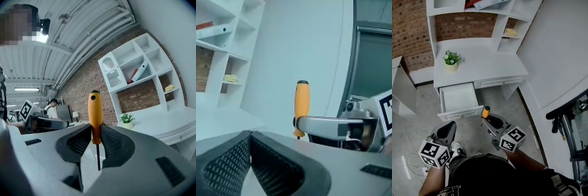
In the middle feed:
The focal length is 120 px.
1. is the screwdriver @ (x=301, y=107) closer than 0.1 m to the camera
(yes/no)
no
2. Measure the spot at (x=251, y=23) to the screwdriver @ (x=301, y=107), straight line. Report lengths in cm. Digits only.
108.8
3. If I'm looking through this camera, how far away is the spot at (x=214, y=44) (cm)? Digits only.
86.4
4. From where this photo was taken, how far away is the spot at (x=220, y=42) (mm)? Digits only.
850
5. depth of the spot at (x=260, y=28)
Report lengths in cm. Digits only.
138.8
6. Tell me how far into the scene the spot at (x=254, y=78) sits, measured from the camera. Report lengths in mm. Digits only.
1420
